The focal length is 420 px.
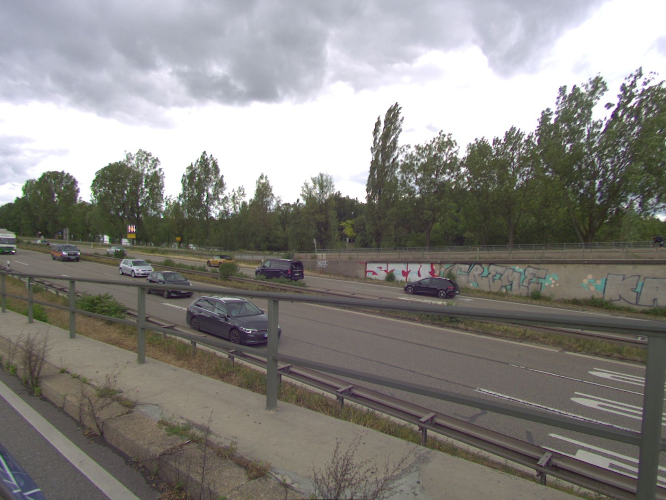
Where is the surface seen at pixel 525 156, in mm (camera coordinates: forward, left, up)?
(35811, -16509, 7812)

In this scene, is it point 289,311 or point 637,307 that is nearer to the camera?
point 289,311

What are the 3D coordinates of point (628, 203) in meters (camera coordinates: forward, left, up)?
(36.60, -25.78, 3.96)

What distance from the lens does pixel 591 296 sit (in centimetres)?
2892

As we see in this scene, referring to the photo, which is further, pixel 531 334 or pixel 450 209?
pixel 450 209

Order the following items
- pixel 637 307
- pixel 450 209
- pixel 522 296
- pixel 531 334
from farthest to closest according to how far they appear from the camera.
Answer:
pixel 450 209
pixel 522 296
pixel 637 307
pixel 531 334

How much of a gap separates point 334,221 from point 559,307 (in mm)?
47088

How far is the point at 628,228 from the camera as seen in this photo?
118 feet

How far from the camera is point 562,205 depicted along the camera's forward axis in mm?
38604

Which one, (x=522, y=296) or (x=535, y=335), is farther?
(x=522, y=296)

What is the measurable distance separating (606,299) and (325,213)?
138ft

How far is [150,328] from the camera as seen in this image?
55.7ft

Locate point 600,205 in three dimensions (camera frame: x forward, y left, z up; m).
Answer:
(46.19, -29.46, 4.77)

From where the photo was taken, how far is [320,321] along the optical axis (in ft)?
66.9

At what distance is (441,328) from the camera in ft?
64.2

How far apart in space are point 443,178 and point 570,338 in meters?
29.8

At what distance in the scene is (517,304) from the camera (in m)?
29.1

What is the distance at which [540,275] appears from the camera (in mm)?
31035

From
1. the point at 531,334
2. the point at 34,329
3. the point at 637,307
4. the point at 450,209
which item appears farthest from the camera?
the point at 450,209

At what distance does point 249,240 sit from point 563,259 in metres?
58.3

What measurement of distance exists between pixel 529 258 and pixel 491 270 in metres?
6.58

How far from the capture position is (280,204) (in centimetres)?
7420

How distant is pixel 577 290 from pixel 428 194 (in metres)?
18.5
